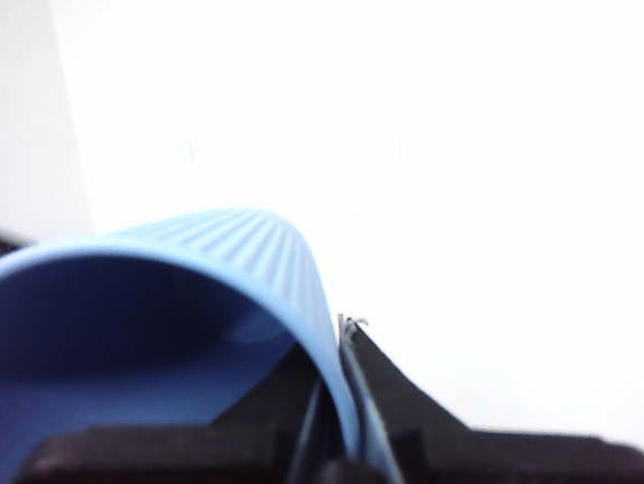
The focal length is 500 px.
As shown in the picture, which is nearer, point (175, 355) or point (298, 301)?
point (298, 301)

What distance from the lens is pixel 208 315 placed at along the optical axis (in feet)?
0.72

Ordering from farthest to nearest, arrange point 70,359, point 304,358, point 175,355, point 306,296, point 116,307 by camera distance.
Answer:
point 175,355, point 116,307, point 70,359, point 306,296, point 304,358

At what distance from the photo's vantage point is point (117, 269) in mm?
168

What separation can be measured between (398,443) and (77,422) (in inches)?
4.16

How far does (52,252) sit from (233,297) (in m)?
0.12

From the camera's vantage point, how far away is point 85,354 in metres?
0.15

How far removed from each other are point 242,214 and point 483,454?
0.700ft

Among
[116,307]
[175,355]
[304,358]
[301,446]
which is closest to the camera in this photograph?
[301,446]

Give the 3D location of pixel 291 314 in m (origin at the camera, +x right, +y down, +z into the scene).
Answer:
(-0.006, 0.014, 0.096)

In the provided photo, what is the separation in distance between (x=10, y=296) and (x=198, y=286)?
0.10m

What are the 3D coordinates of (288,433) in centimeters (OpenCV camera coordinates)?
(-0.5, 2.7, 7.2)

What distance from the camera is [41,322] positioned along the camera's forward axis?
135mm

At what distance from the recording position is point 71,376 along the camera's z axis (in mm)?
147

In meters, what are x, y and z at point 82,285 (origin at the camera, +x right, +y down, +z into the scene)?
(-0.070, 0.013, 0.149)

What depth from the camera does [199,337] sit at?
21.3 centimetres

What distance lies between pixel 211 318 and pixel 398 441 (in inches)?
6.35

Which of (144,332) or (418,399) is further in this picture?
(144,332)

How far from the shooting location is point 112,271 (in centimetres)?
16.5

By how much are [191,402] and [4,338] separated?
0.07m

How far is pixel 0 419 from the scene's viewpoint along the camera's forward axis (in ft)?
0.40

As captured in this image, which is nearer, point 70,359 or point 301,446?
point 301,446

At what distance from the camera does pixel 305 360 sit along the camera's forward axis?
10.4cm
